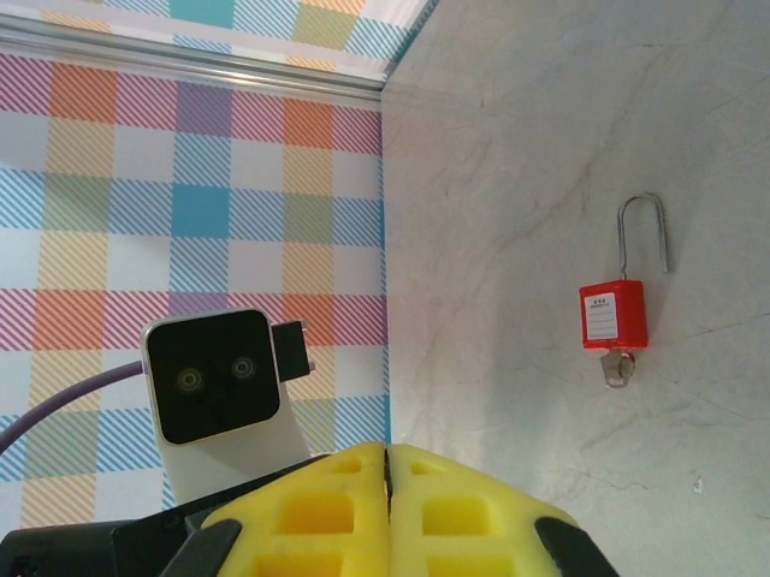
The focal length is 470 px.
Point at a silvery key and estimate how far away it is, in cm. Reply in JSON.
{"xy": [616, 368], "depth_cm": 32.3}
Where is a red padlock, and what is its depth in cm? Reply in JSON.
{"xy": [616, 315], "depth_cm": 31.0}
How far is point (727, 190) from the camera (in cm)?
26.4
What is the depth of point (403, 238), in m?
0.713
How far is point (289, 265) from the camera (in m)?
0.794
